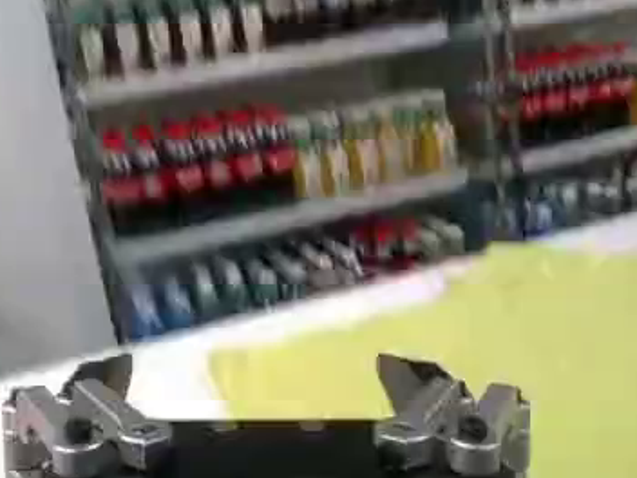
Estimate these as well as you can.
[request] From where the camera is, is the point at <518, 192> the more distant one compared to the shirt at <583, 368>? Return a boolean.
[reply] True
